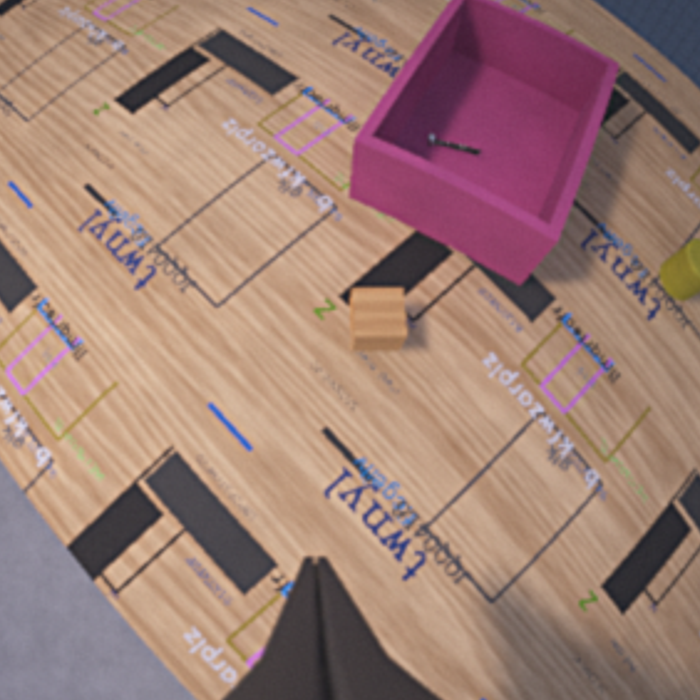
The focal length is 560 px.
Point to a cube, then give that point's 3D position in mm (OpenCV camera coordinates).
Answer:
(378,318), at (12, -14, 243)

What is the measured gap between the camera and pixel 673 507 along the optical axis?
25.1 cm

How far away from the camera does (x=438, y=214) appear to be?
26.1cm

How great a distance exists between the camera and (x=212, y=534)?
23.4 centimetres

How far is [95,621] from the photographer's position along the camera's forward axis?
958 millimetres

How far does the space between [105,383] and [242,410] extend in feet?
0.23

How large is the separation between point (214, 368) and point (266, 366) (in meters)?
0.02

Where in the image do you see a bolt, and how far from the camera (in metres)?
[450, 145], 0.291 metres

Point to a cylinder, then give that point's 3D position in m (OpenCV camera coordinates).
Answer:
(691, 269), at (0.178, -0.049, 0.257)

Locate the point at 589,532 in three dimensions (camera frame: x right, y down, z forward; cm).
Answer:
(11.8, 8.2, 24.5)

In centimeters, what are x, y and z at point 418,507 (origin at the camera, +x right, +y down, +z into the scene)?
(3.2, 7.0, 24.4)

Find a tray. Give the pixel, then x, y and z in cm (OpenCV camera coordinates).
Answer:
[492, 110], at (8.6, -14.3, 30.7)

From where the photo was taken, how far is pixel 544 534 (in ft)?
0.80

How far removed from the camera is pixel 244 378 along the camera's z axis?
255mm

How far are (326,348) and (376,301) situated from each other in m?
0.03

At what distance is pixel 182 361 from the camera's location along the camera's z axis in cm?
25.6

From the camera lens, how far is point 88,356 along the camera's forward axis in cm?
25.4
